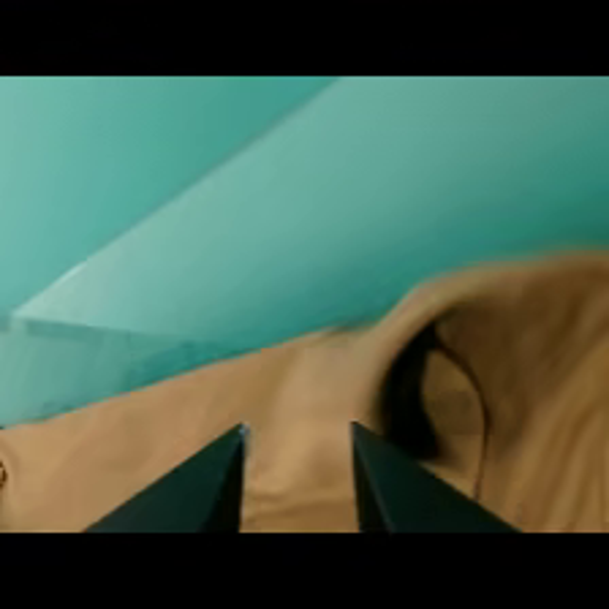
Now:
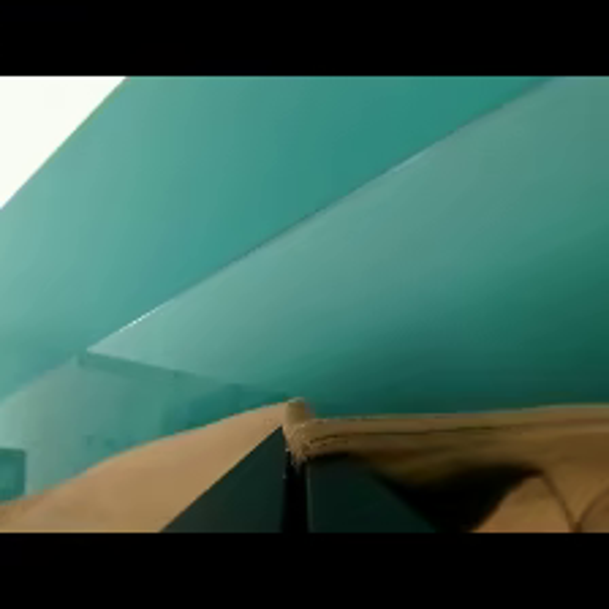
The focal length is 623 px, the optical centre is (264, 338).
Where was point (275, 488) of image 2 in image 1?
on the gripper
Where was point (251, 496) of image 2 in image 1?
on the gripper
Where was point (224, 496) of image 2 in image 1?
on the gripper
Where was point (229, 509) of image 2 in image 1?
on the gripper
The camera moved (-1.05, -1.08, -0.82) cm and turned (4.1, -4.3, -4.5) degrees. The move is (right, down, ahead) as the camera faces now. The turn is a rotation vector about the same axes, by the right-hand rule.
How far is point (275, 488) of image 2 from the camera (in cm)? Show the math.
Same point in image 1: it moves with the camera, so can't triangulate
Depth ≈ 14.8 cm
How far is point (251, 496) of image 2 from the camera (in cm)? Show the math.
Same point in image 1: it moves with the camera, so can't triangulate
Depth ≈ 14.2 cm
